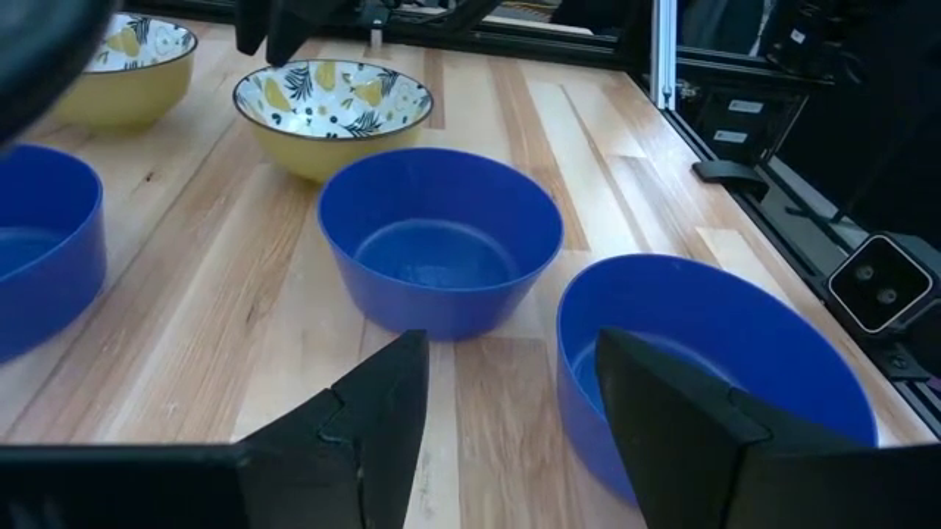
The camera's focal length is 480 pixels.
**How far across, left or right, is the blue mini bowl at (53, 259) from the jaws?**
left by 0.175 m

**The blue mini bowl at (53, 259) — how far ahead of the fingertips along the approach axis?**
0.078 m

